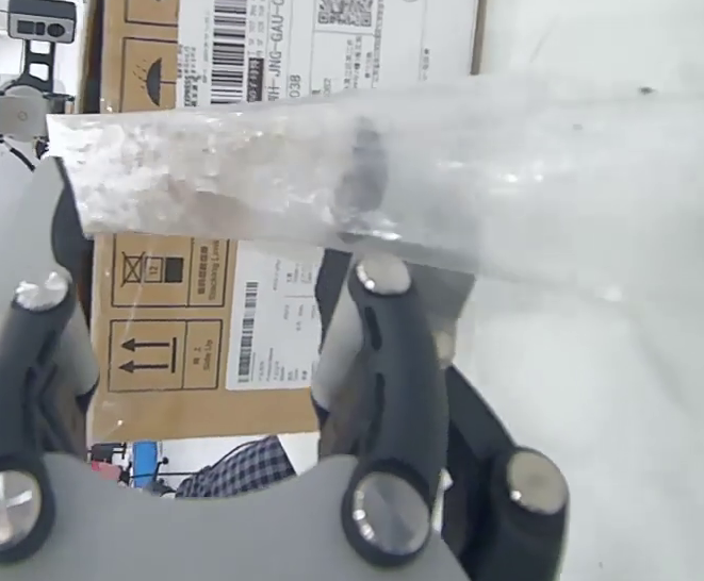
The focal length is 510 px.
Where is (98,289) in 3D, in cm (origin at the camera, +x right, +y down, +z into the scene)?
(-10.0, 0.3, 19.0)

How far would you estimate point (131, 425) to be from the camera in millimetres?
220

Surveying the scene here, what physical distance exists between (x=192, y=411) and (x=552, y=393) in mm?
140

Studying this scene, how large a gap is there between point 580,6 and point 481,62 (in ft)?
0.166

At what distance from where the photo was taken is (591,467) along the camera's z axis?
0.193 m

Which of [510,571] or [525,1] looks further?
[525,1]

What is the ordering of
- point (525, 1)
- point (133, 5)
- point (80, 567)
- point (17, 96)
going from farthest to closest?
point (17, 96) → point (525, 1) → point (133, 5) → point (80, 567)

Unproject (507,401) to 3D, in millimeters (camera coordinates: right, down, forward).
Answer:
(56, 41, 225)

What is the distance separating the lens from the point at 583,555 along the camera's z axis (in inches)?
7.80

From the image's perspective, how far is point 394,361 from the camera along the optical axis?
84 millimetres

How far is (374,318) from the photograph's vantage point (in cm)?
9.0

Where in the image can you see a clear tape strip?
[460,175]

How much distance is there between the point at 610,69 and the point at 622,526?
137 millimetres

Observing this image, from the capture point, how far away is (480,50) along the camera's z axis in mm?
215

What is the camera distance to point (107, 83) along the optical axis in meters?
0.163

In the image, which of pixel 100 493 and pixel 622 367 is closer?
pixel 100 493

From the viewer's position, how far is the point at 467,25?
8.42 inches
